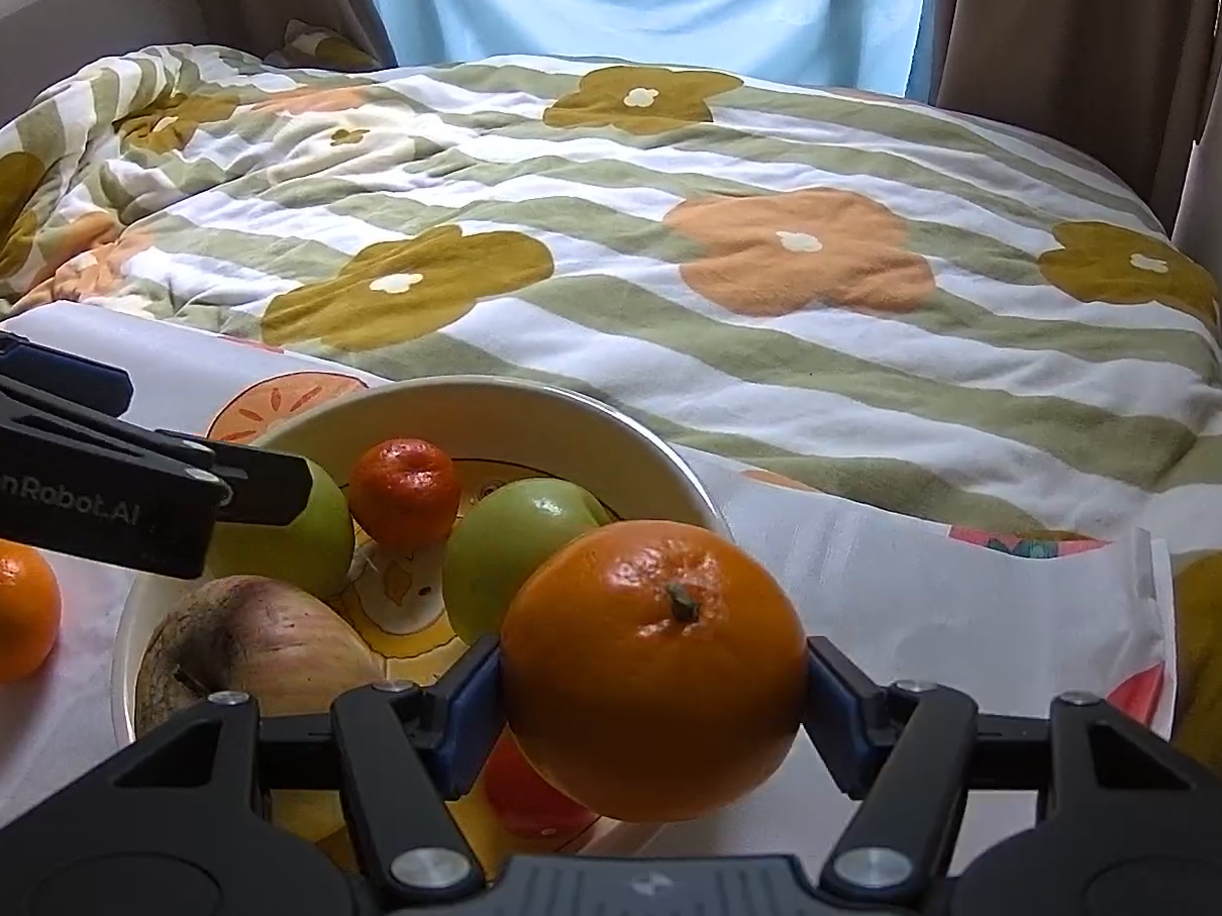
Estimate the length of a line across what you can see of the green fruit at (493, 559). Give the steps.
Real size ≈ 5.1 cm
Edge pixels: (445, 606), (572, 484)
Size in pixels = √((572 − 445)² + (606 − 484)²) = 176 px
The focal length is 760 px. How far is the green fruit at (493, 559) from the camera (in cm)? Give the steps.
Distance from the camera = focal length × real size / size in pixels = 760 × 5.1 / 176 = 22.0 cm
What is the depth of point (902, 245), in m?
0.743
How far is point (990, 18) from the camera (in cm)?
98.7
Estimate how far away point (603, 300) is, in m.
0.669
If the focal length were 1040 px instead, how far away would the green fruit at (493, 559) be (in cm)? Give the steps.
Distance from the camera = focal length × real size / size in pixels = 1040 × 5.1 / 176 = 30.1 cm
